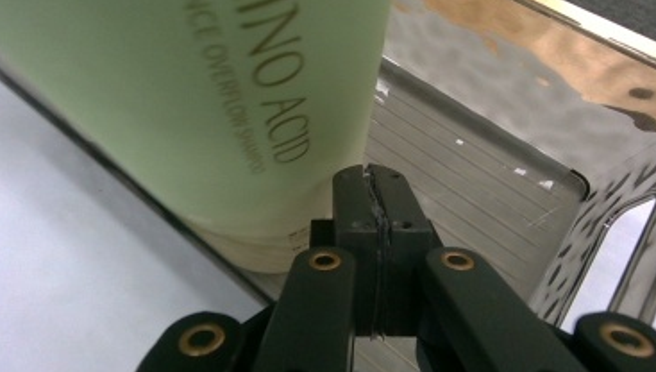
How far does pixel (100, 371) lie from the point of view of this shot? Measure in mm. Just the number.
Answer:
170
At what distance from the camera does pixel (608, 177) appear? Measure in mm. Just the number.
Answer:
185
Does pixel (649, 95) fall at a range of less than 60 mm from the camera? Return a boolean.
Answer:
False
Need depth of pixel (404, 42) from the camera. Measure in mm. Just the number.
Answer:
214
